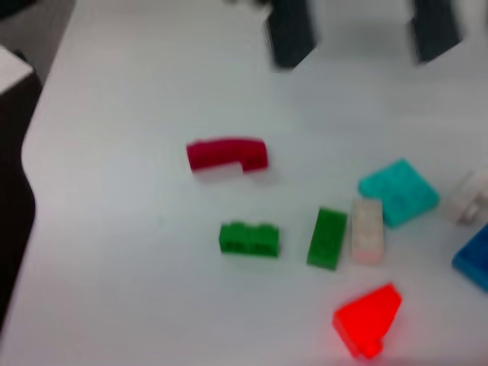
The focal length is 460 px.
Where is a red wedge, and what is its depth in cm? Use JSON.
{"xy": [367, 321], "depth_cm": 21.3}
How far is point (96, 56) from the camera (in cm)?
35.2
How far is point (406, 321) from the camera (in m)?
0.23
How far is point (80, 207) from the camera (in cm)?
27.5
